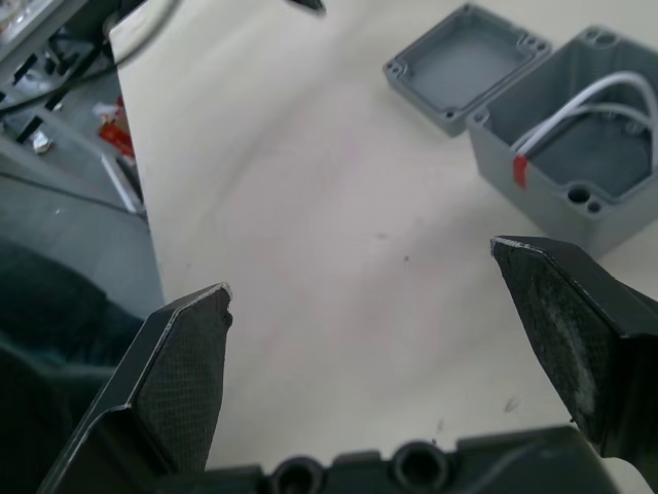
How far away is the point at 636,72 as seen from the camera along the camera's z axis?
0.175 metres

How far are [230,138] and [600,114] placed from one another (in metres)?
0.238

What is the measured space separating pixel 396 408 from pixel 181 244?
0.175 metres

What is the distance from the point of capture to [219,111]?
32.6 centimetres

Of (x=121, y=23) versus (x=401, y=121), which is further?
(x=121, y=23)

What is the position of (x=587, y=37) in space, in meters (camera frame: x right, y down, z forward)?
(0.116, -0.093, 0.178)

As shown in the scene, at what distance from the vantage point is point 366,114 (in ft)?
0.879

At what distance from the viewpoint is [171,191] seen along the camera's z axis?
0.299 meters

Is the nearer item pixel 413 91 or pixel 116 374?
pixel 116 374

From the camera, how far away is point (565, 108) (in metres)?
0.189

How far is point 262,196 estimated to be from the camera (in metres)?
0.266

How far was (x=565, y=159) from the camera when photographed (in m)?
0.199

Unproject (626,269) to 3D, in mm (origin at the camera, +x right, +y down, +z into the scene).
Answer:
(129, 11, 172)

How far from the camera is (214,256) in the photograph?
0.255m

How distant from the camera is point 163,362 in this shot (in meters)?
0.070

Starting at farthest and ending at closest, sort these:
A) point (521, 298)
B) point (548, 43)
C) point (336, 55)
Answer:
1. point (336, 55)
2. point (548, 43)
3. point (521, 298)

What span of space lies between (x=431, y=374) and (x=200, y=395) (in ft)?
0.405

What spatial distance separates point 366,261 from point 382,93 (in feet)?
0.420

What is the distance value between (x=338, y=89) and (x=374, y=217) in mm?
118

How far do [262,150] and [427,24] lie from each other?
6.08 inches

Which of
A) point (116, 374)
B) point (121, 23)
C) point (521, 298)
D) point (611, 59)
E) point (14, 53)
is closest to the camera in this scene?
point (116, 374)

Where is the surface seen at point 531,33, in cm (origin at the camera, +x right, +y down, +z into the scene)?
(11.9, -12.4, 23.4)

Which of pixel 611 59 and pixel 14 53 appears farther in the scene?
pixel 14 53
